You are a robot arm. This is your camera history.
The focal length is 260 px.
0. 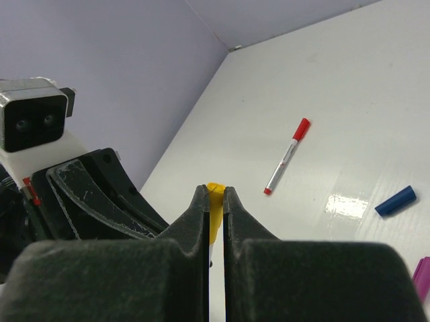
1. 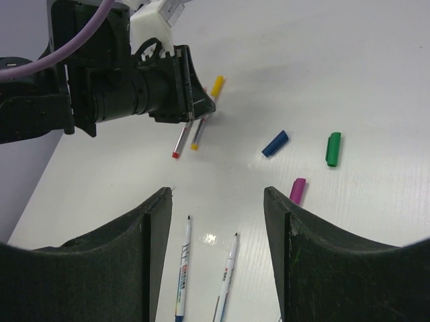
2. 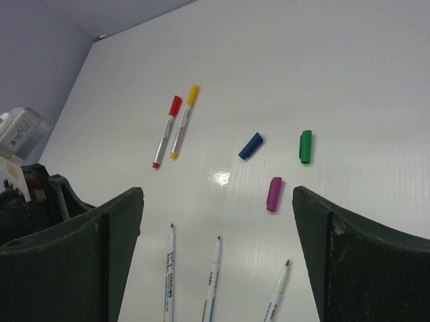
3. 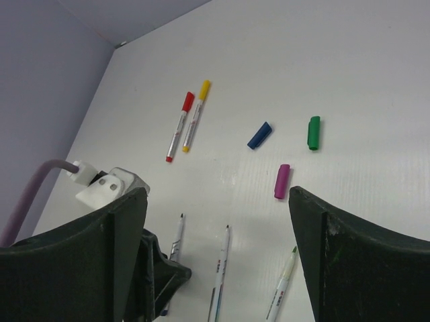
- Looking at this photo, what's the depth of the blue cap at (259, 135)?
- 36.0 centimetres
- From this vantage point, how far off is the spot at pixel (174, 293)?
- 31.5 centimetres
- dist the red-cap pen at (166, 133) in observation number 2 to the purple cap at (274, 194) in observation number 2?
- 23.5 centimetres
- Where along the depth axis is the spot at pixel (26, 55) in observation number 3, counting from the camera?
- 69.2 centimetres
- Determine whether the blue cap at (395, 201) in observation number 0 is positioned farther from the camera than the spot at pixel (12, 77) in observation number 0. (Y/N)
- N
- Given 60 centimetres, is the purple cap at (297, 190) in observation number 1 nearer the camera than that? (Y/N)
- Y
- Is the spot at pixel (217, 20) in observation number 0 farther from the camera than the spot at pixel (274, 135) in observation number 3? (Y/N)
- Y
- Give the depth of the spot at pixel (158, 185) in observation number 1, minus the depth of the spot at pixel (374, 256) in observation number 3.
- 37.5 centimetres
